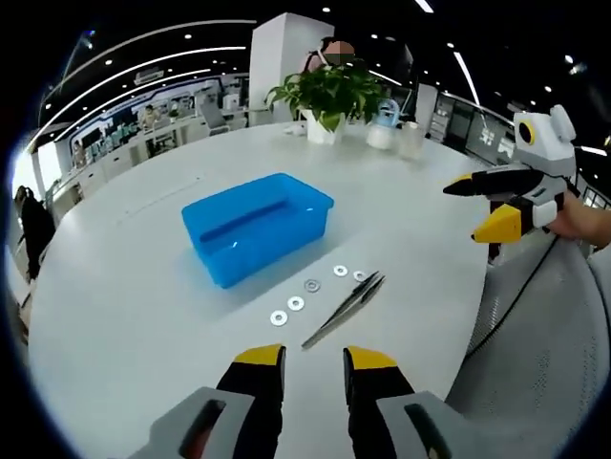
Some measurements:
Question: Tell me the distance from the camera to pixel (345, 247). Measure in inches. No need to be exact.
Answer: From the viewpoint of this photo, pixel (345, 247) is 10 in away.

Question: From the camera's viewpoint, is pixel (184, 186) closer in than pixel (481, 311)?
Answer: nope

Question: Find the distance between pixel (278, 82) and pixel (242, 108). Measure in inches. No need to be exact.
Answer: The distance separating pixel (278, 82) and pixel (242, 108) is roughly 28 in.

Question: quick q: pixel (301, 361) farther from cam than pixel (473, 306)?
Answer: nope

